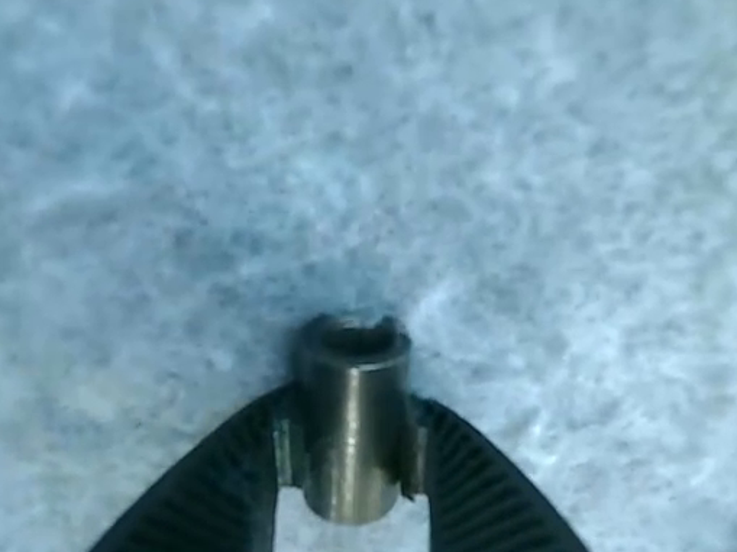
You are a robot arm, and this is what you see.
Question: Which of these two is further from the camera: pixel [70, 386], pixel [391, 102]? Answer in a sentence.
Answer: Between pixel [391, 102] and pixel [70, 386], the one that lies farther from the camera is pixel [70, 386].

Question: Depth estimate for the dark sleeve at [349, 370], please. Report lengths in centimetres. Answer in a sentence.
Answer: Looking through the camera, the dark sleeve at [349, 370] is about 10.0 centimeters away.

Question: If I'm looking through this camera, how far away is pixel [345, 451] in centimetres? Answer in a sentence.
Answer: The camera sees pixel [345, 451] at a depth of 10.7 centimeters.

